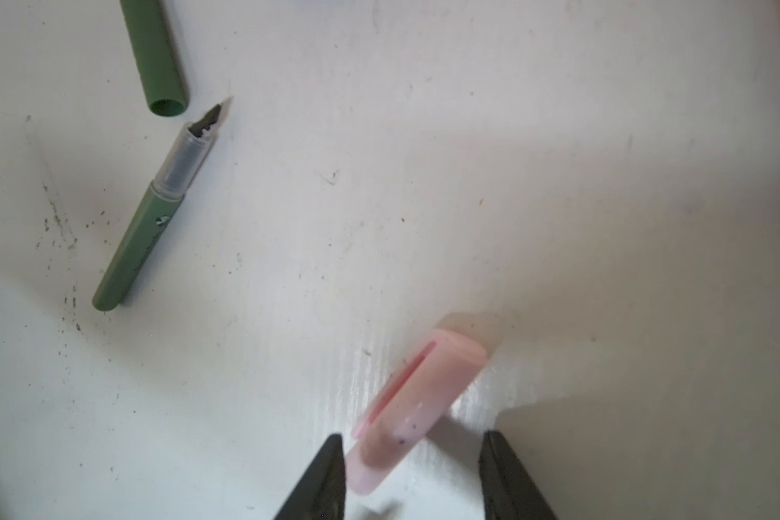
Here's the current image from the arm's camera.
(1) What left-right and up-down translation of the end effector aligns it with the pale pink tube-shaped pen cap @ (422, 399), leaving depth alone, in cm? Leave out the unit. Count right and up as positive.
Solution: (+0.3, +1.2)
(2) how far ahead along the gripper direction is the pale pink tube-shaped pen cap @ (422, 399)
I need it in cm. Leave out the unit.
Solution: 0.6
